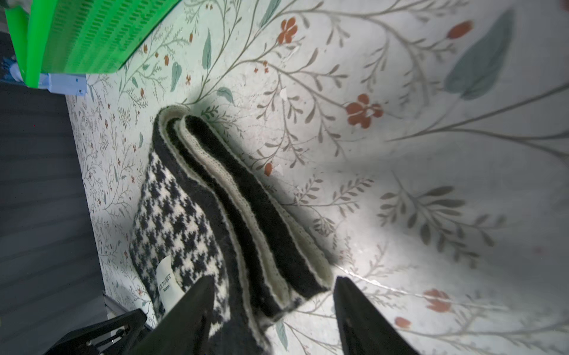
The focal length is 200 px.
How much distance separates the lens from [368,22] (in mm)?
114

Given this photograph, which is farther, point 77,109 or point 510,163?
point 77,109

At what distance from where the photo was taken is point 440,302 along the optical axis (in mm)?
108

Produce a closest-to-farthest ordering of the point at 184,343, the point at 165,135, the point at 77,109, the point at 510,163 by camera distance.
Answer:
the point at 184,343, the point at 510,163, the point at 165,135, the point at 77,109

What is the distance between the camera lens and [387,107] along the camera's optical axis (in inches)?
4.43

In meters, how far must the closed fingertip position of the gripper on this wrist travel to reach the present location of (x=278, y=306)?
0.034

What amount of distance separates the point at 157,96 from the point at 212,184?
0.187 meters

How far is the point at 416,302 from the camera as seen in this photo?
115mm

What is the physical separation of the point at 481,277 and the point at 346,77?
121 millimetres

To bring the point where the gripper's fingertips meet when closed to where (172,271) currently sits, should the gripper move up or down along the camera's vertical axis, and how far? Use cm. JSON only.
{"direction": "down", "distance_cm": 4.0}

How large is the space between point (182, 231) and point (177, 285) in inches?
2.34

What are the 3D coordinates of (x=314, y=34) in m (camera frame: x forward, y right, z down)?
(0.132, 0.025, -0.087)

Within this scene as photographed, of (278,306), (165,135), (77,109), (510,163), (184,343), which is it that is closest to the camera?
(184,343)

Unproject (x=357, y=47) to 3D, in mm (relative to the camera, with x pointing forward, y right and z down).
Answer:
(118, 48, -71)

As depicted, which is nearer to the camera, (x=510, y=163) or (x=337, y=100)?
(x=510, y=163)

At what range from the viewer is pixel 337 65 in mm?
126

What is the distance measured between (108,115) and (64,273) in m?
0.459

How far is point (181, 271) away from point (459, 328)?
20.5 cm

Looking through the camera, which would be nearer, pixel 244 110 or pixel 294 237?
pixel 294 237

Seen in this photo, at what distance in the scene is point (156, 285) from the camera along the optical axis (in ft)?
0.727

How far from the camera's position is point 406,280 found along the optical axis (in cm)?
11.7

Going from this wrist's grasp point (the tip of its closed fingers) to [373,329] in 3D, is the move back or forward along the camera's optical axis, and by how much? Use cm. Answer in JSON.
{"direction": "back", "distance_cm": 3.2}

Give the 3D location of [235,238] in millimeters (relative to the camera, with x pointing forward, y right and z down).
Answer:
(136, -29, 41)

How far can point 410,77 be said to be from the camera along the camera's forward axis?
4.13 inches

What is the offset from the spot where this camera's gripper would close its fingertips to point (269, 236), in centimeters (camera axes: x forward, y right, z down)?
(4.2, -0.6, -1.1)

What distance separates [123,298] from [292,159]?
0.570m

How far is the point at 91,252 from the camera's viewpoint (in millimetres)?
577
